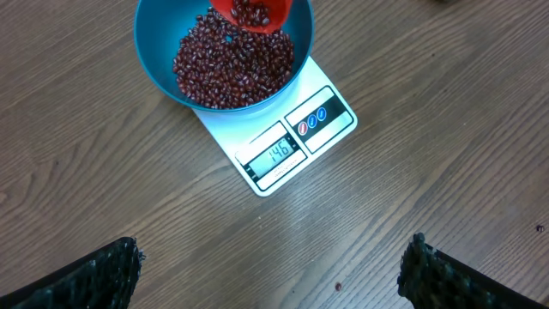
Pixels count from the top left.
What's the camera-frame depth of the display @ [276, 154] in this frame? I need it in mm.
Looks like 331 millimetres.

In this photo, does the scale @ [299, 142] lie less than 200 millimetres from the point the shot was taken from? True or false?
False

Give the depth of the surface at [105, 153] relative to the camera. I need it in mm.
343 millimetres, roughly.

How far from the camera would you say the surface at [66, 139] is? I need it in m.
About 0.345 metres from the camera.

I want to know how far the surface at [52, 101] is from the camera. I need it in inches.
Roughly 13.8 inches.

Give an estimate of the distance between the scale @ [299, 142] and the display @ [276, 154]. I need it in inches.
~1.2 inches

